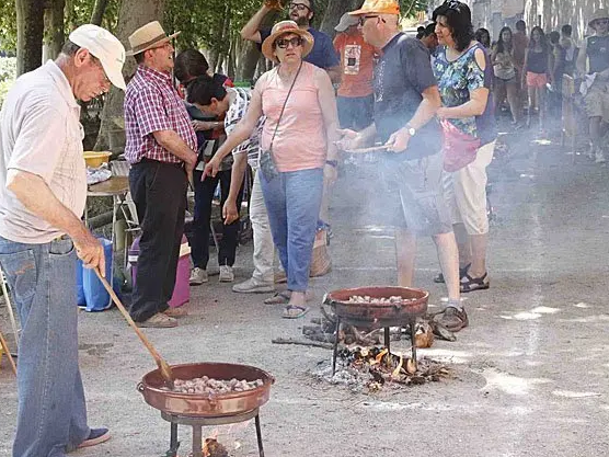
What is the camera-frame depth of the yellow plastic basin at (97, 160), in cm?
913.7
